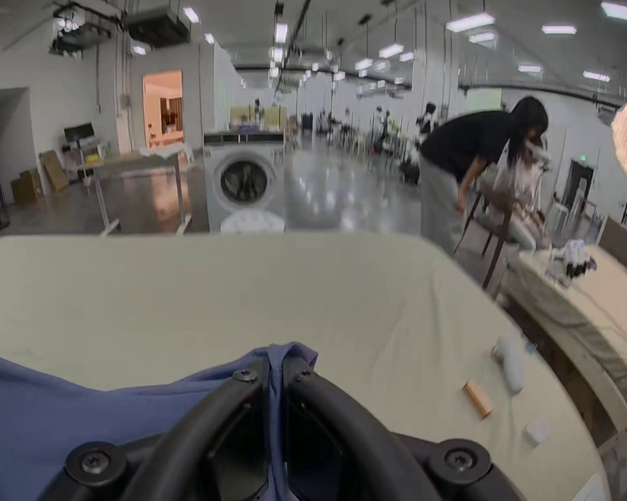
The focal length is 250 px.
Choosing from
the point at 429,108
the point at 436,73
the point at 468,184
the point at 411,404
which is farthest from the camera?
the point at 436,73

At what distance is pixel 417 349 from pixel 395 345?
0.045m

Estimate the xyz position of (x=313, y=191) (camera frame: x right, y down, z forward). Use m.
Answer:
(0.005, -0.807, 3.395)

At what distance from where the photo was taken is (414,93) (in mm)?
5593

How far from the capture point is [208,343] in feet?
1.281

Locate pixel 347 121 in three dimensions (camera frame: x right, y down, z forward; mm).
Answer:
(1129, -3925, 7027)

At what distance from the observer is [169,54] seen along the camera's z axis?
4.267 metres

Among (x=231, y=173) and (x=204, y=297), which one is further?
(x=231, y=173)

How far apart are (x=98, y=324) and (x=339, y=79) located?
8.120 m

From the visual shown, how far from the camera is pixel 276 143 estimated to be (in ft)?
5.391

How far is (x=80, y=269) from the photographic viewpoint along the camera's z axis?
1.639ft

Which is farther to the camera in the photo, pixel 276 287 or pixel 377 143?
pixel 377 143

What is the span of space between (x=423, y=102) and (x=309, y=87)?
325.3 cm

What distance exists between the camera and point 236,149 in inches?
62.68

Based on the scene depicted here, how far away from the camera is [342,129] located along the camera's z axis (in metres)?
7.139

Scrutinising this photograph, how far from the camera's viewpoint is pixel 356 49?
20.869 feet

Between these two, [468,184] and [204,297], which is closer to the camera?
[204,297]

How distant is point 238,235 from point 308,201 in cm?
229.2

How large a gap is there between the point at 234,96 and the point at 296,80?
6.334ft

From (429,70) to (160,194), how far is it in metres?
6.671

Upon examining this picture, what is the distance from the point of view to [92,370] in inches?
11.00

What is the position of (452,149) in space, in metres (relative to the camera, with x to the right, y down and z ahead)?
(0.786, -0.554, 1.206)

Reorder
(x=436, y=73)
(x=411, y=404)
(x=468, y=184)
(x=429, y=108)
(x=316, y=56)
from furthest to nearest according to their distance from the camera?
(x=316, y=56)
(x=436, y=73)
(x=429, y=108)
(x=468, y=184)
(x=411, y=404)
